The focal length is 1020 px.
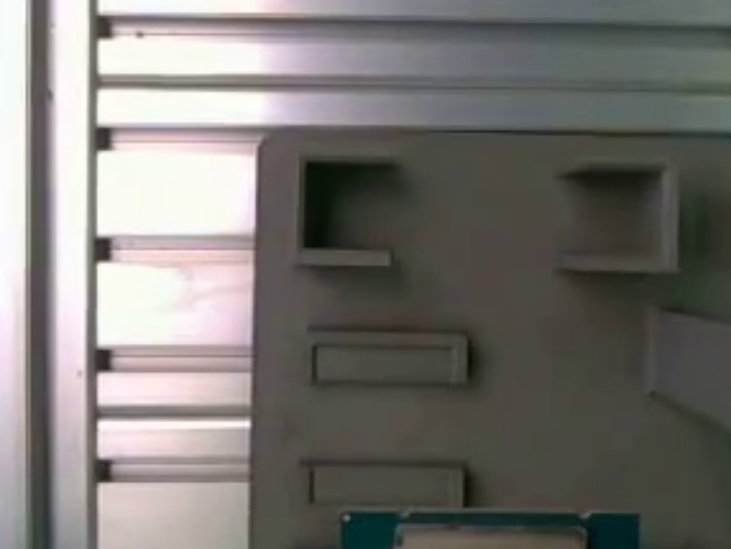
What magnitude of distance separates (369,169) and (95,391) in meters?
0.127

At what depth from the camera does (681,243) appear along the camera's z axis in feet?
1.196

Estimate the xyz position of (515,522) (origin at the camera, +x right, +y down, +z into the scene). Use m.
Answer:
(0.024, 0.040, 0.164)

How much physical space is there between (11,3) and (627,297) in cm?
24.5

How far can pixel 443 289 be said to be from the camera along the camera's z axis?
1.196 ft

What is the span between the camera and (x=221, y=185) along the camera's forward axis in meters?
0.369

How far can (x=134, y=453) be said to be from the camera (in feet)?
1.225

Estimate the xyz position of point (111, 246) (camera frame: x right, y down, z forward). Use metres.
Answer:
(-0.091, -0.010, 0.372)

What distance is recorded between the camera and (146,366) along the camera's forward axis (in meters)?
0.373

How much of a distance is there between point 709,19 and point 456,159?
0.109 metres

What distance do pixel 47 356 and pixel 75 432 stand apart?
29 millimetres

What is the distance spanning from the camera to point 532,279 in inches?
14.34

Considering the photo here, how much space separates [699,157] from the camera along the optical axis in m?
0.364

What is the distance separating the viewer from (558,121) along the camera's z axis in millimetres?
368

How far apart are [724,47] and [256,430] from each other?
22.1 cm

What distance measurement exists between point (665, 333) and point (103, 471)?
207mm

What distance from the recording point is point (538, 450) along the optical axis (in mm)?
367

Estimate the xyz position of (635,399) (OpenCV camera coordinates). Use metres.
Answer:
(0.098, 0.046, 0.366)
